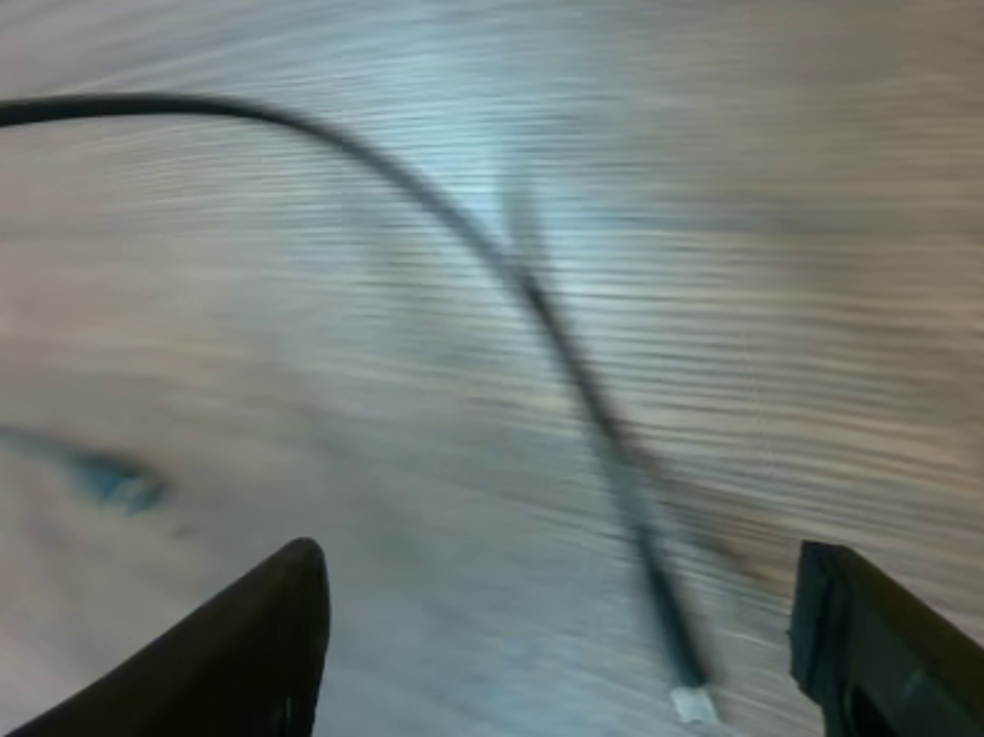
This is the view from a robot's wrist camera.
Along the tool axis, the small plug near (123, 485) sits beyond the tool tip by 7 in.
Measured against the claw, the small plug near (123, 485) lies left.
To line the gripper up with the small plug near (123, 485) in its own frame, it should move 7 in left and 5 in down.
